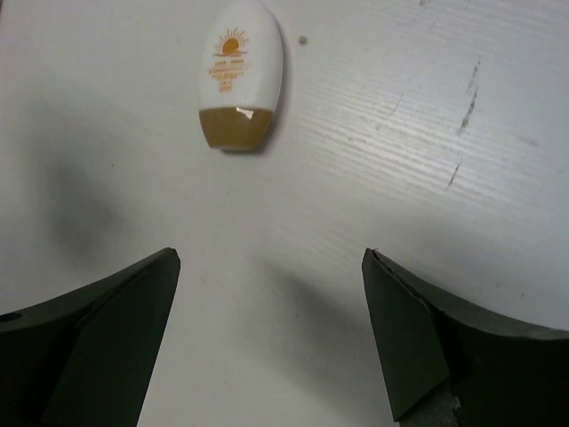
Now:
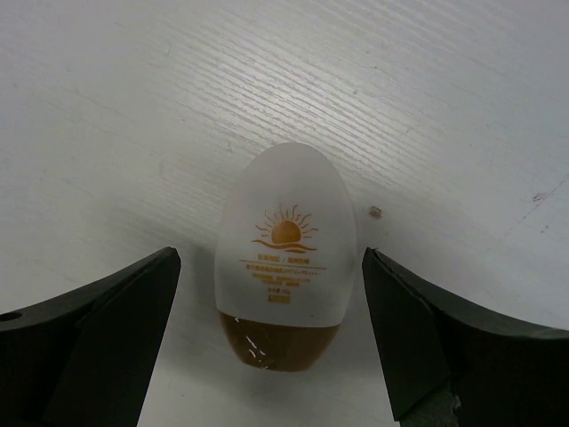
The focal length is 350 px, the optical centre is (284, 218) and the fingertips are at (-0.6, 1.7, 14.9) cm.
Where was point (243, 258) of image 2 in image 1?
[207, 67]
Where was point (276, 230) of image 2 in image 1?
[225, 46]
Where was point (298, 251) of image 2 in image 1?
[236, 55]
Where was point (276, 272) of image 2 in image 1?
[224, 71]
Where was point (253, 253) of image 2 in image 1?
[212, 63]
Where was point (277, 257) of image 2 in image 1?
[225, 61]
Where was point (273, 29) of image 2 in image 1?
out of view
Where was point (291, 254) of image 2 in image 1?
[232, 58]
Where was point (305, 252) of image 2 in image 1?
[241, 55]
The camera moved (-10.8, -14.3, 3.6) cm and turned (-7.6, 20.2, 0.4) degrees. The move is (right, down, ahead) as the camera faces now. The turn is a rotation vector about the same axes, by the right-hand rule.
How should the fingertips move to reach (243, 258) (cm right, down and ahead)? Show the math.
In image 1: (207, 67)
Lens distortion: small
Without the rotation = (207, 67) rotated by (7.6, -20.2, -0.4) degrees = (45, -23)
Shift in y = -23 − 258 = -281 px
Pixels from centre = -23 − 218 = -241 px
Depth = (focal length × move down − pixels from centre × move ahead) ÷ shift = (350 × (-14.3) − (-241) × 3.6) ÷ (-281) = (-5005 − (-867.6)) ÷ (-281) = -4137.4 ÷ (-281) = 14.7 cm
Right of the camera = (x − centre x) × depth ÷ focal length = (243 − 284) × 14.7 ÷ 350 = -1.7 cm
Down from the camera = (y − centre y) × depth ÷ focal length = (258 − 218) × 14.7 ÷ 350 = 1.7 cm
Offset = (right, down, depth) − fingertips = (-1.7, 1.7, 14.7) − (-0.6, 1.7, 14.9) = (-1.1, 0.0, -0.2) cm
Between the fingers? yes
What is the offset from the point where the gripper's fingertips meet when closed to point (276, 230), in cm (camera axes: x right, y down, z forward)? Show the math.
In image 1: (225, 46)
Lens distortion: small
Without the rotation = (225, 46) rotated by (7.6, -20.2, -0.4) degrees = (70, -47)
Shift in y = -47 − 230 = -277 px
Pixels from centre = -47 − 218 = -265 px
Depth = (focal length × move down − pixels from centre × move ahead) ÷ shift = (350 × (-14.3) − (-265) × 3.6) ÷ (-277) = (-5005 − (-954)) ÷ (-277) = -4051 ÷ (-277) = 14.6 cm
Right of the camera = (x − centre x) × depth ÷ focal length = (276 − 284) × 14.6 ÷ 350 = -0.3 cm
Down from the camera = (y − centre y) × depth ÷ focal length = (230 − 218) × 14.6 ÷ 350 = 0.5 cm
Offset = (right, down, depth) − fingertips = (-0.3, 0.5, 14.6) − (-0.6, 1.7, 14.9) = (0.3, -1.2, -0.3) cm
Between the fingers? maybe
